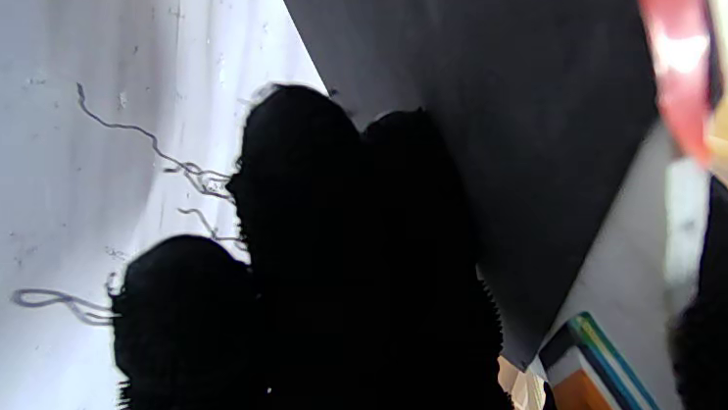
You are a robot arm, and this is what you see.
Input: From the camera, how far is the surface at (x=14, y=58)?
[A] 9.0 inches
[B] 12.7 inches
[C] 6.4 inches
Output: C
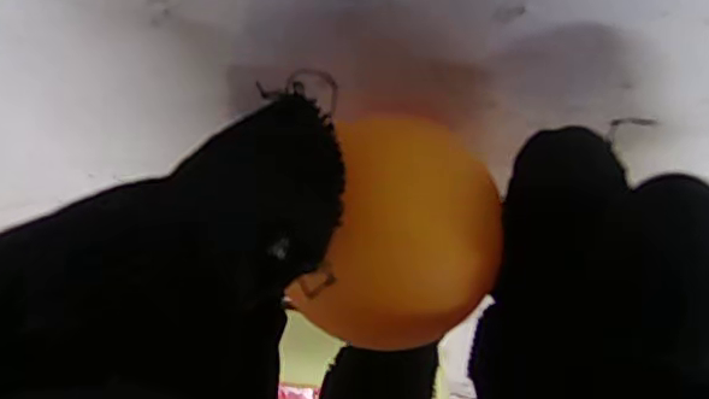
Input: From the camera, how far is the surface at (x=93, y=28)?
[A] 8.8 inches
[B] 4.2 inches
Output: B
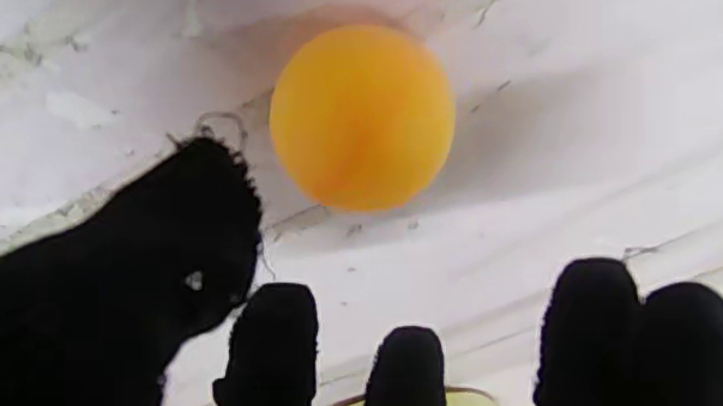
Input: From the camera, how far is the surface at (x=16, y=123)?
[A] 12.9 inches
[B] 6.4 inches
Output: B
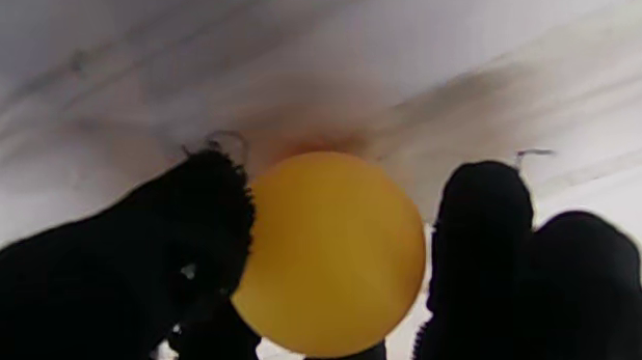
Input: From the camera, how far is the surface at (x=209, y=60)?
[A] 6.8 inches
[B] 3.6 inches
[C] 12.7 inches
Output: B
